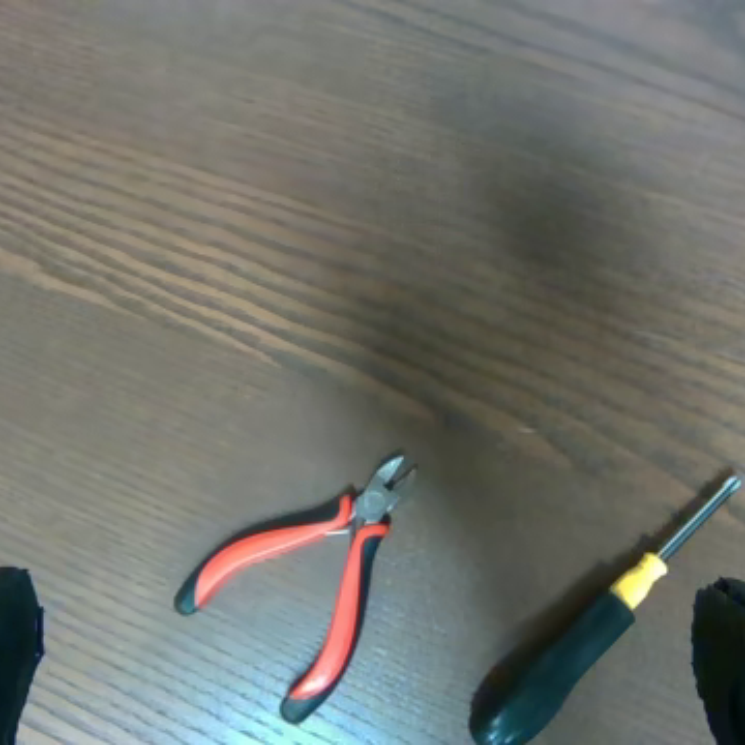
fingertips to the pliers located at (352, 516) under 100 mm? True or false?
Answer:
False
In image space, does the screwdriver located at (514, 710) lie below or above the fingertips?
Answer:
The screwdriver located at (514, 710) appears below the fingertips in the photo.
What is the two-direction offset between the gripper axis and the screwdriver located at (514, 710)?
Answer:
Move the gripper 55 mm to the right and 153 mm down.
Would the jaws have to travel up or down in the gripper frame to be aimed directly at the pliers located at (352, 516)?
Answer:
To aim directly at the pliers located at (352, 516), the end effector must shift, in its own frame, down.
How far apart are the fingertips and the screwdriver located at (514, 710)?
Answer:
Estimated at 190 mm.
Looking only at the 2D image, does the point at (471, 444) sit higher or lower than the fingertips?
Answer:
In the 2D image, the point at (471, 444) appears higher than the fingertips.
